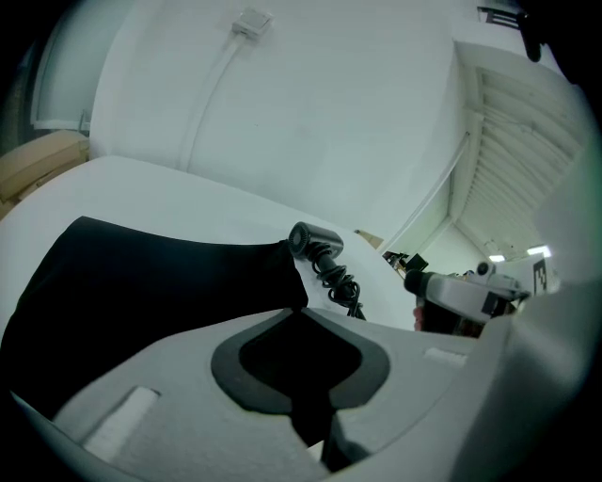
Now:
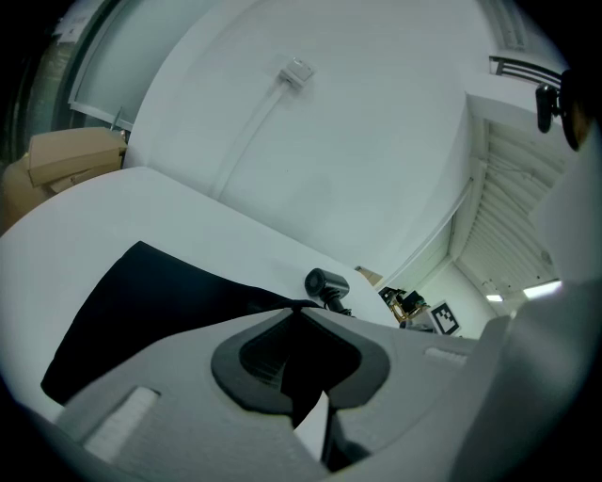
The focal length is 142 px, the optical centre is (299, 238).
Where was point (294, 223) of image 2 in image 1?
[277, 186]
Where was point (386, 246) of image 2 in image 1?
[383, 205]
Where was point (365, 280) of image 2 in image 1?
[366, 242]
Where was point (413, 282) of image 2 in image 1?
[415, 245]
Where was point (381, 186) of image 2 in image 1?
[370, 136]
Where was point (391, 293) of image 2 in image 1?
[394, 257]
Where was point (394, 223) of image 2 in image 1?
[390, 179]
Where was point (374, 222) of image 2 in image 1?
[368, 178]
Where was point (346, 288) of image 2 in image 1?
[339, 244]
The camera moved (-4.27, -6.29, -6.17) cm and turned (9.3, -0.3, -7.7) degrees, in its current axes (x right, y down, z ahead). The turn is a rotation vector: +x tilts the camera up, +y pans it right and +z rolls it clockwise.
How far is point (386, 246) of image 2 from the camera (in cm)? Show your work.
Match in image 1: (383, 205)
Lens distortion: too large to triangulate
Depth by eye ≈ 103.7 cm
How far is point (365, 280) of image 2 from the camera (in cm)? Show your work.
Match in image 1: (366, 242)
Lens distortion: small
Corrected for the turn = (366, 242) rotated by (-9.3, 0.3, 7.7) degrees = (366, 275)
Shift in y = 275 − 280 = -5 px, too small to triangulate
Depth by eye ≈ 78.4 cm
